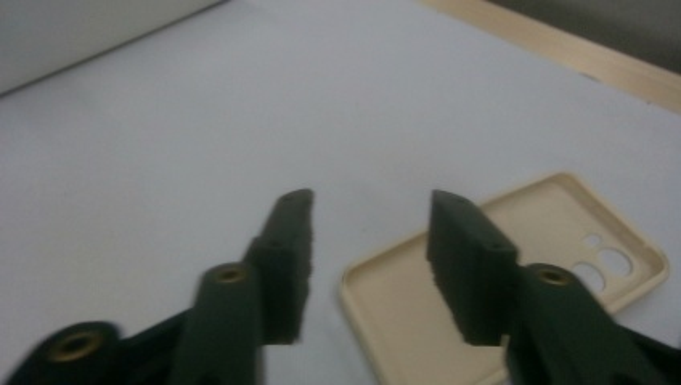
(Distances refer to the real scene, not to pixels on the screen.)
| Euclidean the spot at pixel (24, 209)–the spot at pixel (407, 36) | 32 cm |
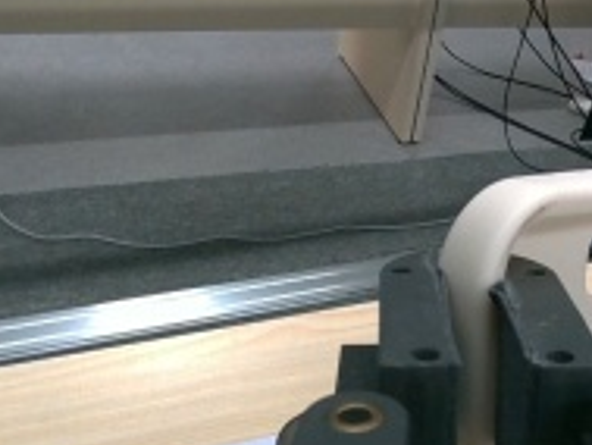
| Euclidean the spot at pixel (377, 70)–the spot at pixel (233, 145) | 48 cm |
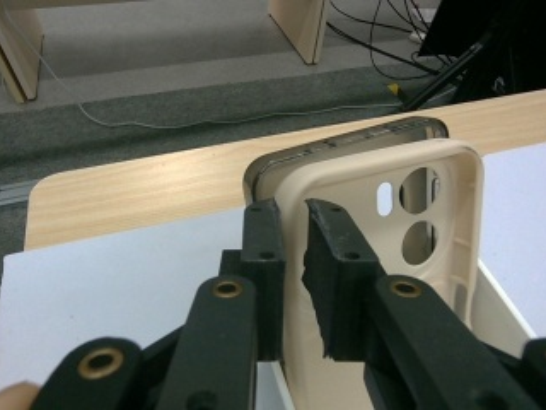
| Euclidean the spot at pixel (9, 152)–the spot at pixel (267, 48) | 121 cm |
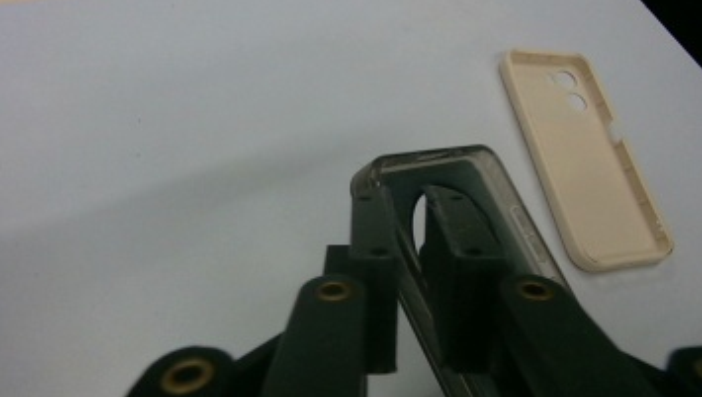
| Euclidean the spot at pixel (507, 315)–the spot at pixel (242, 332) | 16 cm |
